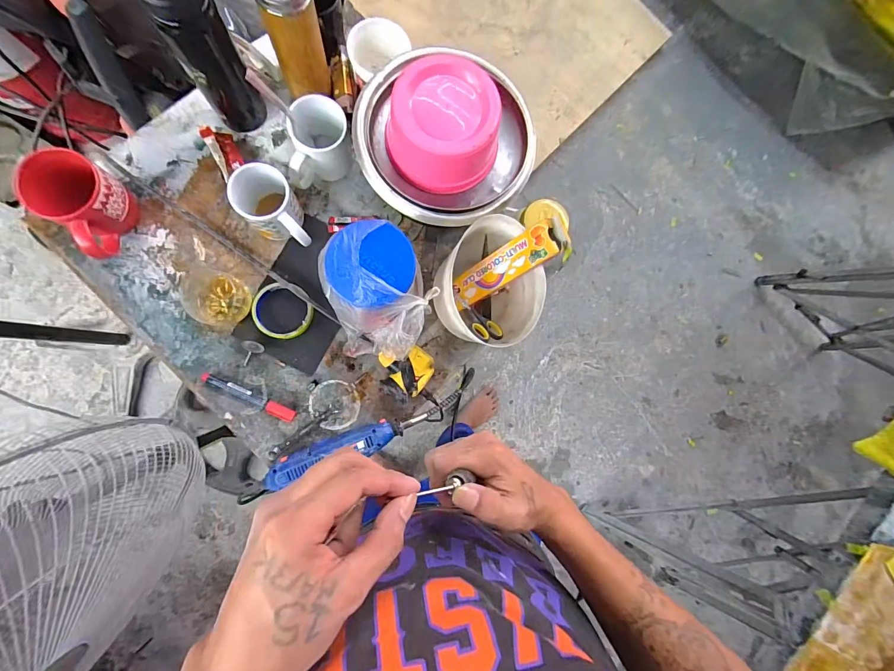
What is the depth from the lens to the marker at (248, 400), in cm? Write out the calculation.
Edge pixels: (201, 376), (295, 418)
Actual size parallel to the image plane ~ 15.7 cm
Size in the image = sqrt((295 - 201)**2 + (418 - 376)**2) = 103 px
Focal length ~ 390 px
Distance = focal length * actual size / size in the image = 390 * 15.7 / 103 = 59.4 cm
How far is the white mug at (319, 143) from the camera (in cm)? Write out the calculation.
Edge pixels: (320, 94), (320, 180)
Actual size parallel to the image plane ~ 13.1 cm
Size in the image = 180 - 94 = 86 px
Distance = focal length * actual size / size in the image = 390 * 13.1 / 86 = 59.4 cm
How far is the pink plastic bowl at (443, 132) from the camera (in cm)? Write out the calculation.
Edge pixels: (443, 53), (443, 195)
Actual size parallel to the image plane ~ 19.1 cm
Size in the image = 195 - 53 = 142 px
Distance = focal length * actual size / size in the image = 390 * 19.1 / 142 = 52.5 cm
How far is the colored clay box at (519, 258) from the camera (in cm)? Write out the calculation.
Edge pixels: (454, 295), (565, 232)
Actual size parallel to the image plane ~ 18.1 cm
Size in the image = sqrt((565 - 454)**2 + (295 - 232)**2) = 128 px
Distance = focal length * actual size / size in the image = 390 * 18.1 / 128 = 55.1 cm
